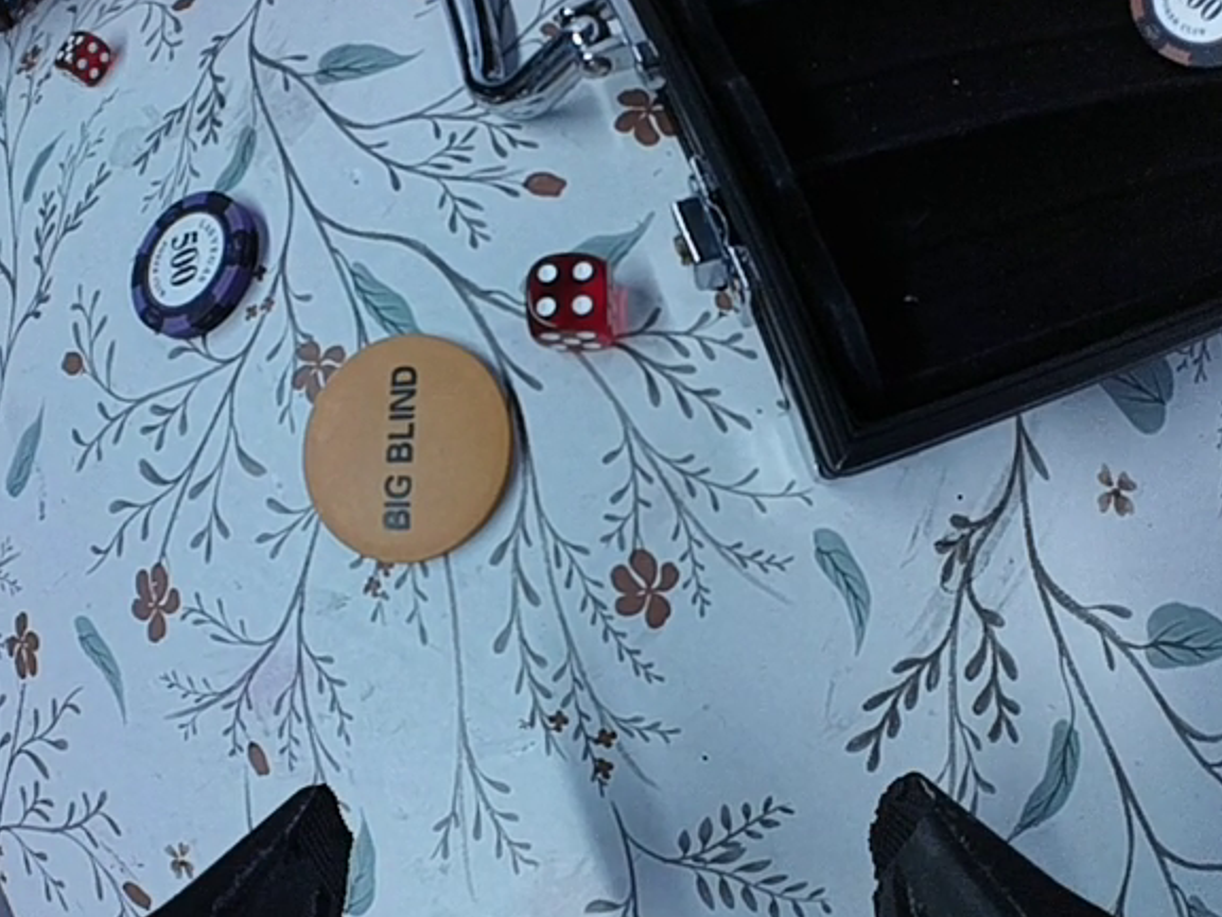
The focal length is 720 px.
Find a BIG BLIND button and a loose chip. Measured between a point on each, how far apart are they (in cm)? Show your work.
BIG BLIND button: pixel (410, 463), depth ~ 14.7 cm
Loose chip: pixel (198, 264), depth ~ 16.1 cm
Difference across the image ~ 8.1 cm
Depth difference = 16.1 - 14.7 = 1.4 cm
Straight-line distance = sqrt(difference across the image**2 + depth difference**2) = sqrt(8.1**2 + 1.4**2) = 8.2 cm
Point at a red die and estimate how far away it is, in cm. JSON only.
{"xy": [571, 302], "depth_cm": 13.4}
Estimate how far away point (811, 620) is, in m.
0.13
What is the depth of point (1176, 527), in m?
0.12
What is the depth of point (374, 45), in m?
0.17
